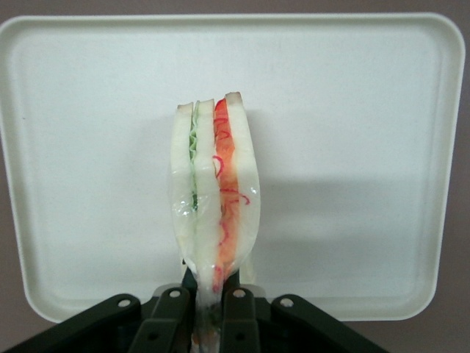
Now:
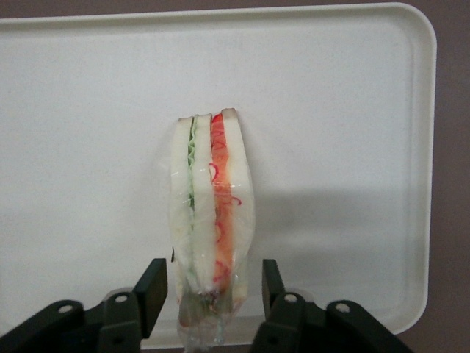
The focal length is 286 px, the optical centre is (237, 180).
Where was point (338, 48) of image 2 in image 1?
[371, 55]
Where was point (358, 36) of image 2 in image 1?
[390, 44]
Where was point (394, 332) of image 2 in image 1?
[400, 318]
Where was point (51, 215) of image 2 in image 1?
[97, 199]
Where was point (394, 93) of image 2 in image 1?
[420, 99]
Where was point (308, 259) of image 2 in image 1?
[329, 249]
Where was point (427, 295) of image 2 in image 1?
[436, 285]
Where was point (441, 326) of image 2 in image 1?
[446, 314]
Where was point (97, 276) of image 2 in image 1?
[137, 255]
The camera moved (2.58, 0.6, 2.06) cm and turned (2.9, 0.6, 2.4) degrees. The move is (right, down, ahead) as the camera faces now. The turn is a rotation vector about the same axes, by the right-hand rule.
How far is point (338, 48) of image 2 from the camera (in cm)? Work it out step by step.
Same point in image 1: (371, 55)
Lens distortion: small
Without the rotation = (371, 55) rotated by (-2.9, -0.6, -2.4) degrees = (360, 67)
Parallax in x = 360 − 338 = 22 px
Pixels from centre = 360 − 237 = 123 px
Depth = (focal length × move right − pixels from centre × move ahead) ÷ parallax = (286 × 2.58 − 123 × 2.06) ÷ 22 = (737.88 − 253.38) ÷ 22 = 484.5 ÷ 22 = 22.0 cm
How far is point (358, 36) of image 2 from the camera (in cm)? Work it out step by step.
Same point in image 1: (390, 44)
Lens distortion: small
Without the rotation = (390, 44) rotated by (-2.9, -0.6, -2.4) degrees = (377, 56)
Parallax in y = 56 − 36 = 20 px
Pixels from centre = 56 − 180 = -124 px
Depth = (focal length × move down − pixels from centre × move ahead) ÷ parallax = (286 × 0.6 − (-124) × 2.06) ÷ 20 = (171.6 − (-255.44)) ÷ 20 = 427.04 ÷ 20 = 21.4 cm
